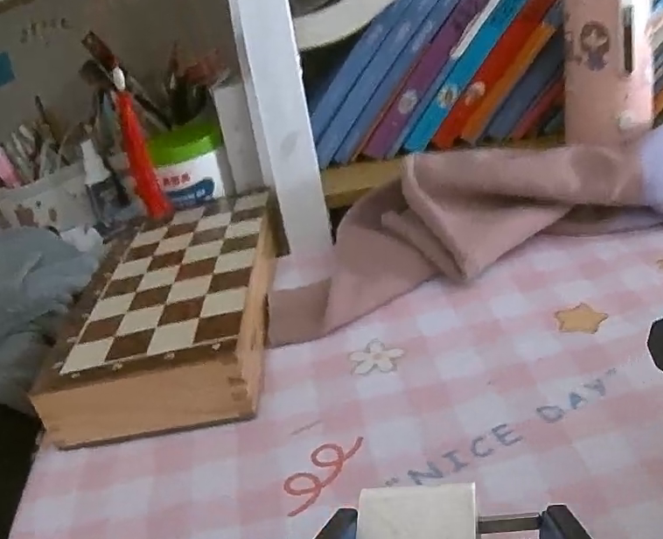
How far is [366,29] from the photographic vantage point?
2.003 feet

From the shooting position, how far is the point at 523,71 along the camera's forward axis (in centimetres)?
61.7

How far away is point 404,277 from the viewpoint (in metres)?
0.502

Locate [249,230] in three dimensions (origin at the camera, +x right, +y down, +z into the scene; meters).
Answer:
(-0.069, -0.033, 0.546)

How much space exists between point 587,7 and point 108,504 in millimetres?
549

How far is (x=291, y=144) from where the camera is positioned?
1.839 ft

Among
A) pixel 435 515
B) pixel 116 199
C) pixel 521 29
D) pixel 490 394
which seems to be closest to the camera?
pixel 435 515

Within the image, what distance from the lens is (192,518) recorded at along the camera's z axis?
1.106 feet

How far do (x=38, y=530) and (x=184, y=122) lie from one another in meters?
0.474

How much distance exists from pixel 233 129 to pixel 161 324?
0.853 ft

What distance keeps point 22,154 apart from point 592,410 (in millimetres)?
680

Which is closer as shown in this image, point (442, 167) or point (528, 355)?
point (528, 355)

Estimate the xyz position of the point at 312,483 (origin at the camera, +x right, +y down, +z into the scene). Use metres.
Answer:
(-0.012, 0.115, 0.344)

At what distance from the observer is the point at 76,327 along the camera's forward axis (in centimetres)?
45.8

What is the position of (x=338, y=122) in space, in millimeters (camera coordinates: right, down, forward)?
(4, -146, 644)

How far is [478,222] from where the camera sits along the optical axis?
509 millimetres

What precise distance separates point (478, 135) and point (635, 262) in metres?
0.231

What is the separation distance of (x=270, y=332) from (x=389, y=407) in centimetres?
12.5

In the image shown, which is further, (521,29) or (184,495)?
(521,29)

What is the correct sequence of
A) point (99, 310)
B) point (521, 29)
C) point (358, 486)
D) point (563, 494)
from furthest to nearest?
1. point (521, 29)
2. point (99, 310)
3. point (358, 486)
4. point (563, 494)

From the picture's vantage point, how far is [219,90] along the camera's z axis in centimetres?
60.9

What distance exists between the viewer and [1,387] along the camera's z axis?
1.395ft

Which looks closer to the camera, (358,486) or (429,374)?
(358,486)
